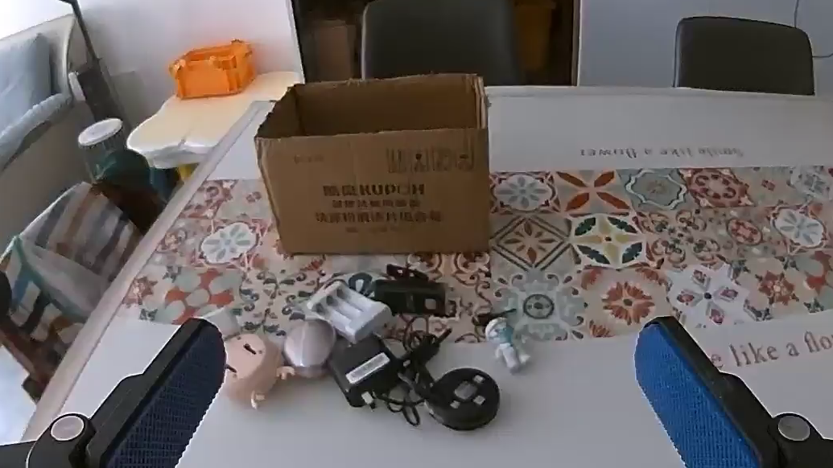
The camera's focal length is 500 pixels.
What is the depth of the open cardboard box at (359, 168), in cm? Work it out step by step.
Real size ≈ 23.1 cm
Opposite edges: (259, 173), (488, 162)
Apparent size = √((488 − 259)² + (173 − 162)²) = 229 px
Depth = focal length × real size ÷ apparent size = 500 × 23.1 ÷ 229 = 50.4 cm
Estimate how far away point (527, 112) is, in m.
0.826
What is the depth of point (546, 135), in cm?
75.3
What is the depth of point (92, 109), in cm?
170.4
